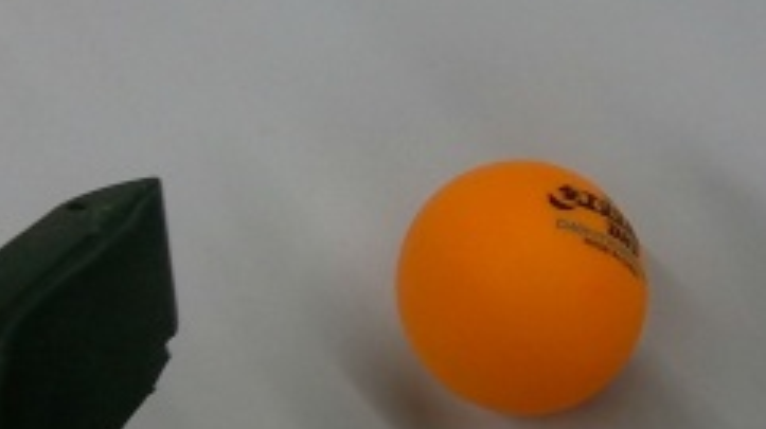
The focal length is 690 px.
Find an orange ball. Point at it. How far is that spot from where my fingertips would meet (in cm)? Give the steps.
Where the fingertips would meet: at (492, 201), depth ≈ 11.2 cm
Orange ball: at (519, 268), depth ≈ 9.6 cm
Ahead = object depth − fingertip depth = 9.6 − 11.2 = -1.6 cm
Right of the fingertips ≈ 0.3 cm
Down from the fingertips ≈ 0.8 cm
Straight-line distance = √(ahead² + right² + down²) = √((-1.6)² + 0.3² + 0.8²) = 1.8 cm
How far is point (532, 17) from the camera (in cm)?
16.3
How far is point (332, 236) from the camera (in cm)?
13.7
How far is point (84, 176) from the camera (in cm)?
14.3
